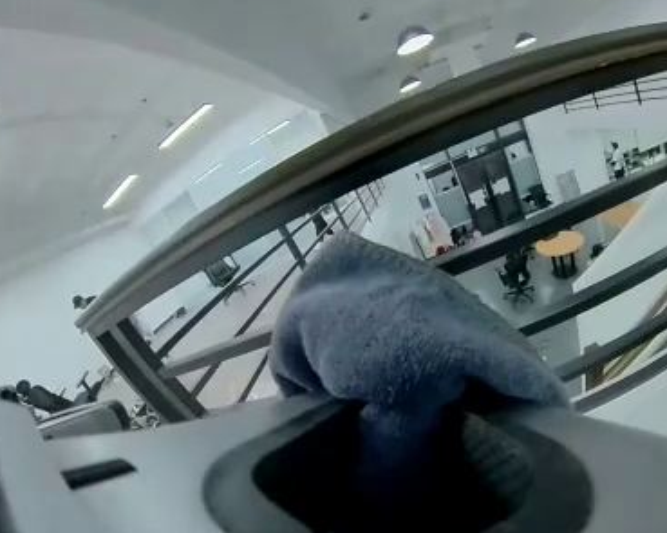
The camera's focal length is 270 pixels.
Input: Determine the additional camera distance of point (516, 286) over the handrail @ (537, 69).
Output: 14.7 ft.
Input: Estimate the distance between the camera and point (575, 268).
Output: Estimated at 14.9 ft.
Input: Work out how far point (474, 205) is from the camera's viewpoint.
Output: That's 26.1 ft.
Input: Is the camera closer to point (521, 17) than to point (208, 262)? Answer yes or no.
Output: No
Input: Need the camera-distance difference: point (456, 228) minus point (335, 154).
Output: About 26.2 ft further away.
Input: If I drew a straight line from point (521, 17) to the handrail @ (537, 69), how long would it be?
Output: 23.8 ft or so.
